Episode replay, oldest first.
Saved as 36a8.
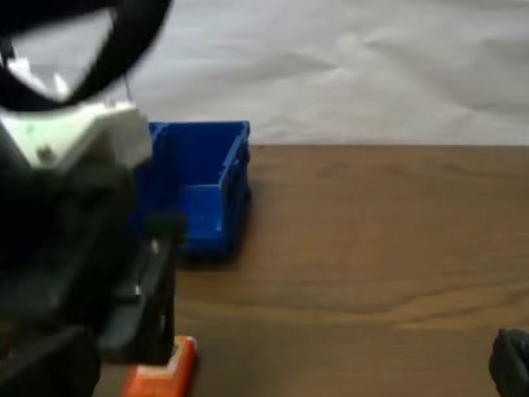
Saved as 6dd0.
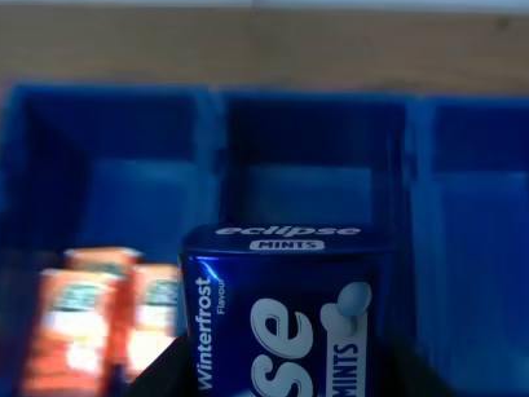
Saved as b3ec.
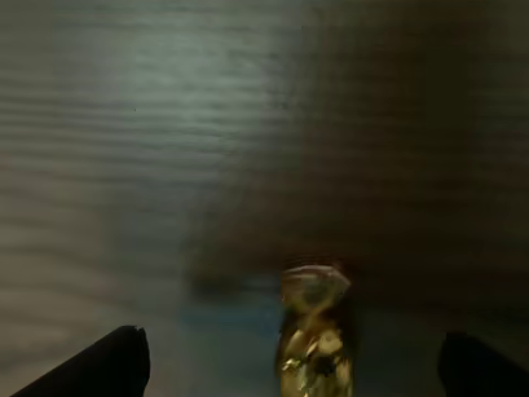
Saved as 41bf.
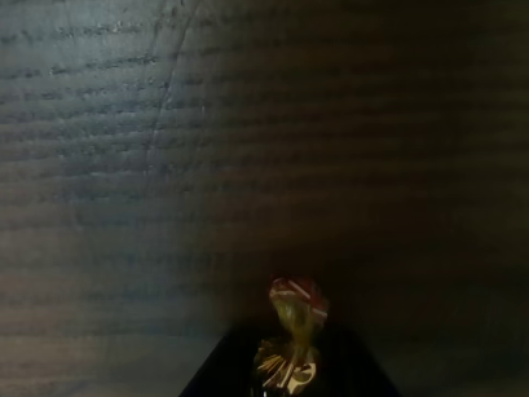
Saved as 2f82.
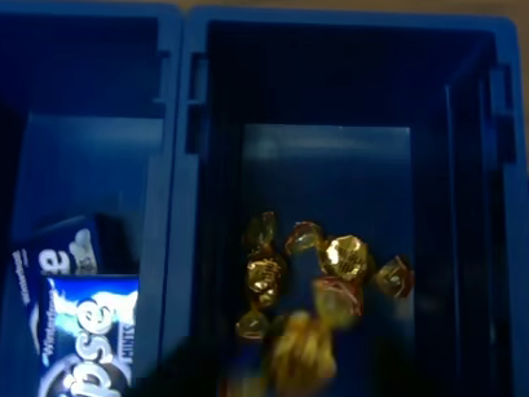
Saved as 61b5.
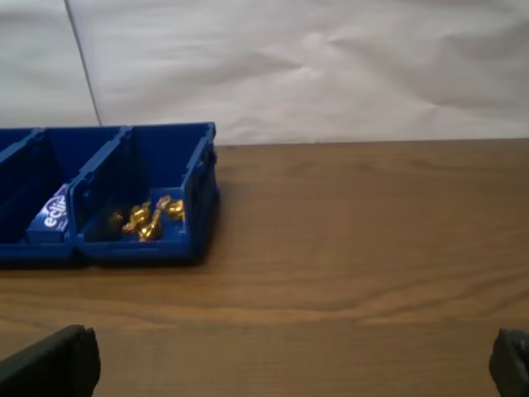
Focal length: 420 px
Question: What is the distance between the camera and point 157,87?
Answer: about 56.9 centimeters

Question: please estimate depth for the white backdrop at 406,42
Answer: about 51.8 centimeters

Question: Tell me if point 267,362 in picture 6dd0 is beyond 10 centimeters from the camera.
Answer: no

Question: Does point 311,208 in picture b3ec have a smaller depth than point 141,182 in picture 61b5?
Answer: yes

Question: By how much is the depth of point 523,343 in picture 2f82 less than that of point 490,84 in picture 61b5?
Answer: 43.8 centimeters

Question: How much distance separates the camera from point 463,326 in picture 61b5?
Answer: about 30.5 centimeters

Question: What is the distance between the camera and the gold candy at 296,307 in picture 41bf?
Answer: about 8.1 centimeters

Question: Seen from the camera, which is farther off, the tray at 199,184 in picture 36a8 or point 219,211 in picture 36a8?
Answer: the tray at 199,184 in picture 36a8

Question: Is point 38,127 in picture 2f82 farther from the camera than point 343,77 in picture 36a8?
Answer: no

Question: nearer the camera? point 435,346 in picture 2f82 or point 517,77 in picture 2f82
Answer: point 517,77 in picture 2f82

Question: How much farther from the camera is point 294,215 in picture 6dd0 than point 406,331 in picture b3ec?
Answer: 15.1 centimeters

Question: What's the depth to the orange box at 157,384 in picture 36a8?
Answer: about 26.6 centimeters

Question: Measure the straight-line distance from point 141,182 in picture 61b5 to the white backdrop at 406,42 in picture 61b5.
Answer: about 36.4 centimeters

